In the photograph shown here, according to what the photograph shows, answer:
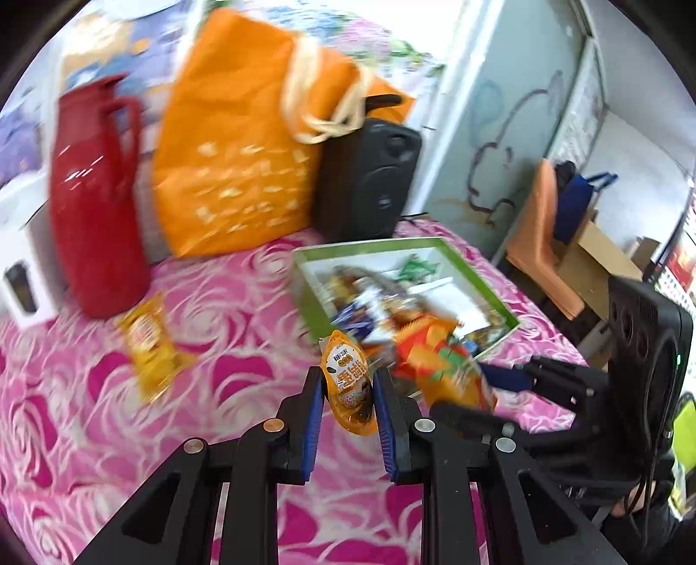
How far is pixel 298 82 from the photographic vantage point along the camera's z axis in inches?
9.18

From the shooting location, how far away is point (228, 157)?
27.0cm

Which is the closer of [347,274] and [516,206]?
[347,274]

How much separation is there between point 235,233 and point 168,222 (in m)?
0.102

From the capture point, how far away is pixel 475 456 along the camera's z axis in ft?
0.214

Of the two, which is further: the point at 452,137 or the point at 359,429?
the point at 452,137

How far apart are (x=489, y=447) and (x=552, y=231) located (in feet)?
4.443

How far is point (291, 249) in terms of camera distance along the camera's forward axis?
16.14 inches

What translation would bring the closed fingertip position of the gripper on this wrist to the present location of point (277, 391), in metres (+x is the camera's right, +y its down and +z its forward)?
(-0.072, 0.053, 0.124)

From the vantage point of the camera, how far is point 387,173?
0.346 m

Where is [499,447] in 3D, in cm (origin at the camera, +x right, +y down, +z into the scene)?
(4.4, 4.2, 6.2)

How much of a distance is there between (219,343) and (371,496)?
22.3cm

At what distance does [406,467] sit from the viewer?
66mm

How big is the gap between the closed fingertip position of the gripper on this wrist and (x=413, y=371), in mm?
38

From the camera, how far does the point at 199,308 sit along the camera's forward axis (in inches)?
11.46

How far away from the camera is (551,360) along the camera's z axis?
169mm

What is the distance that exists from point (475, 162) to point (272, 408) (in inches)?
31.41

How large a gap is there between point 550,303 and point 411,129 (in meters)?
1.279

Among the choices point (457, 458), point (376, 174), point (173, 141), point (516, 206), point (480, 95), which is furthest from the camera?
point (516, 206)

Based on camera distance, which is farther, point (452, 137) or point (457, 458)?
point (452, 137)

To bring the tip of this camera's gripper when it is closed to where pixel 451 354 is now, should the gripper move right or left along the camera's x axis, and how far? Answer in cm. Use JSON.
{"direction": "right", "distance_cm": 6.6}

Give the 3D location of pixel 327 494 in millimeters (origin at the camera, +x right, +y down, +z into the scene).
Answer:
(-19, 166, 193)

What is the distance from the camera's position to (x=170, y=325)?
262 millimetres

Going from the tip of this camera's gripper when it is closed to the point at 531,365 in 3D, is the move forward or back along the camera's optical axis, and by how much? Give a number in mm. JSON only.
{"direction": "forward", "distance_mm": 33}

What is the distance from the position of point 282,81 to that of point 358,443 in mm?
418

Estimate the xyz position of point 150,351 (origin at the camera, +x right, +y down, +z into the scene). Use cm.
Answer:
(-18.3, 4.3, 19.5)

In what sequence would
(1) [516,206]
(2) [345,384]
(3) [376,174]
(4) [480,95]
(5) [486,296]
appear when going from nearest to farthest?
(2) [345,384], (3) [376,174], (5) [486,296], (4) [480,95], (1) [516,206]
